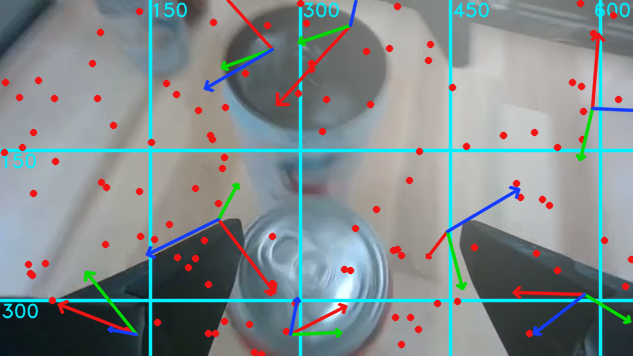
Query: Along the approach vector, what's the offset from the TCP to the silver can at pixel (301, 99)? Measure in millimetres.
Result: Ignoring sideways offset, the silver can at pixel (301, 99) is ahead of the fingertips along the tool axis by 9 millimetres.
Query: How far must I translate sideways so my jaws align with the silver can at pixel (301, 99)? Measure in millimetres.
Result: Compared with the fingertips, the silver can at pixel (301, 99) sits off to the side by 17 millimetres to the left.
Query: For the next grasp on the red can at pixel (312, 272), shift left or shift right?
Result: To line up with the red can at pixel (312, 272), the gripper must shift left.
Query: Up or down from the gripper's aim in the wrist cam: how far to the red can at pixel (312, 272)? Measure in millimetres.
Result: To line the gripper up with the red can at pixel (312, 272) in its own frame, it must move 11 millimetres down.
